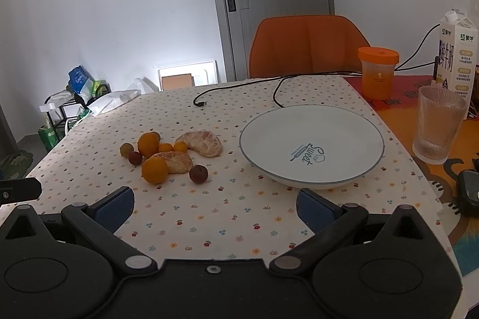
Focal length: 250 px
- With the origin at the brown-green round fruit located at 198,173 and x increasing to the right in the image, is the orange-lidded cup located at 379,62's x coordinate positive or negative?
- Positive.
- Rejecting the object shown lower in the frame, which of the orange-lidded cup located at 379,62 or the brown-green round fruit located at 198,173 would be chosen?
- The orange-lidded cup.
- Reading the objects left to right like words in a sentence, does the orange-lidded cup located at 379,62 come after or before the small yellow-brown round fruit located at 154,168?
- After.
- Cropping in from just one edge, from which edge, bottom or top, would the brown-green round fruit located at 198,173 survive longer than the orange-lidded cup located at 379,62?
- Top.
